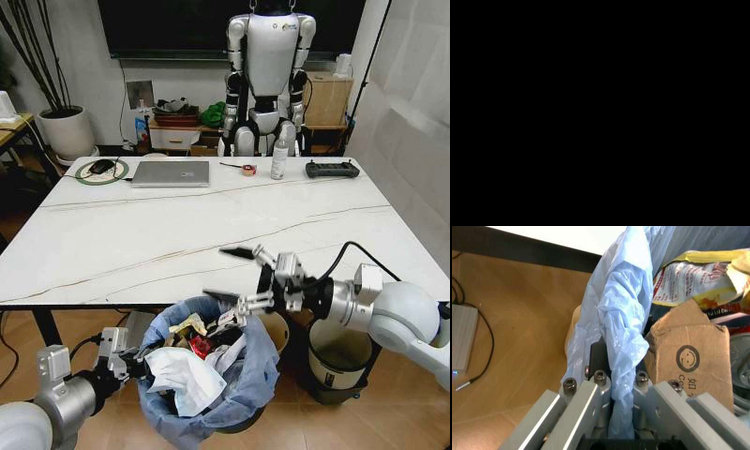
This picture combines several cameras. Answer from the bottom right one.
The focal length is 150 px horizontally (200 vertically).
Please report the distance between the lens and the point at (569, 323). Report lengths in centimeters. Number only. 107.4
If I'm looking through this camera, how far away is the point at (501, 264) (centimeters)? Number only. 96.5
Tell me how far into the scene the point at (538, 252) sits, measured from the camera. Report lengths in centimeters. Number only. 17.6
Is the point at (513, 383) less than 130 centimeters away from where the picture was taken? Yes.
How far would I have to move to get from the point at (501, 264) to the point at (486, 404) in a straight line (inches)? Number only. 25.5
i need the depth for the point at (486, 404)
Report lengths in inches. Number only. 28.1
